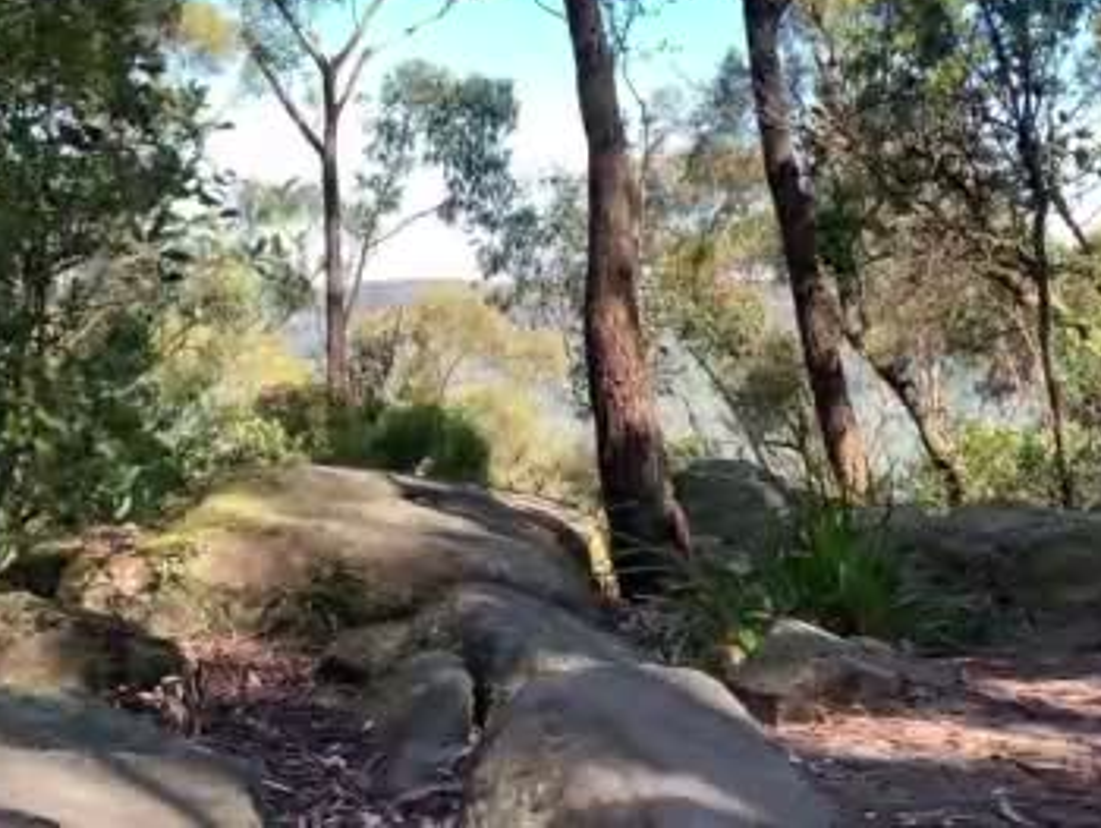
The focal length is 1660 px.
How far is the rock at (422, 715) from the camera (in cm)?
441.4
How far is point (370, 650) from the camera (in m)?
5.367
